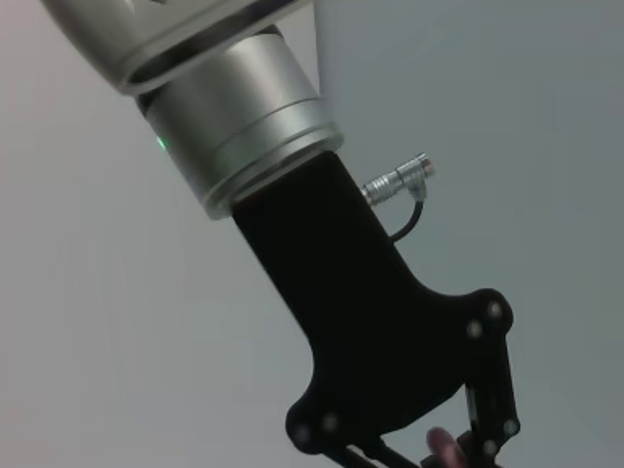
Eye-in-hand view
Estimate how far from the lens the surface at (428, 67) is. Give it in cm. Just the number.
91.6
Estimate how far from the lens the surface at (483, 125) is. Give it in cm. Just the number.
85.5
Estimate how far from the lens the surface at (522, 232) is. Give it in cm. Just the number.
81.5
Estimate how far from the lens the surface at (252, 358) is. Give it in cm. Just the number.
96.4
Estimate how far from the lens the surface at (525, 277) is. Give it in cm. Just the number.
81.3
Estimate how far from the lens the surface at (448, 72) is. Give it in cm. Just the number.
89.3
